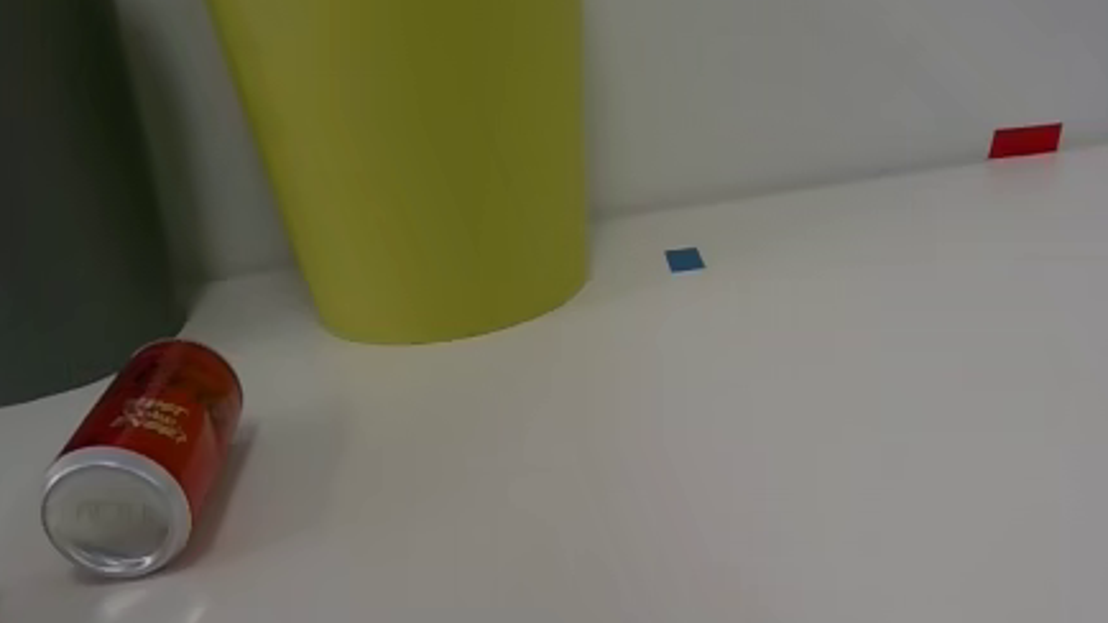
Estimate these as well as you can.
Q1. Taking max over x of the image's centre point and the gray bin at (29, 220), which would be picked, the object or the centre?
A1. the centre

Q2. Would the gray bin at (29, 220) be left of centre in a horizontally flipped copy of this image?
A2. no

